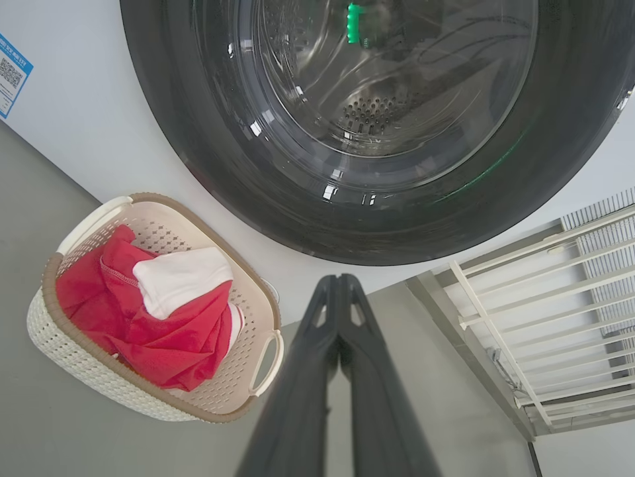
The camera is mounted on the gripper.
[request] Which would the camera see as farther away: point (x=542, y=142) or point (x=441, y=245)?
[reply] Point (x=441, y=245).
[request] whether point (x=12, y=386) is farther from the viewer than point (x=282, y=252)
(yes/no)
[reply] No.
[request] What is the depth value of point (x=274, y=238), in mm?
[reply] 470 mm.
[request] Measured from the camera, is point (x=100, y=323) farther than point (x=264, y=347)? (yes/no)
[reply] No.
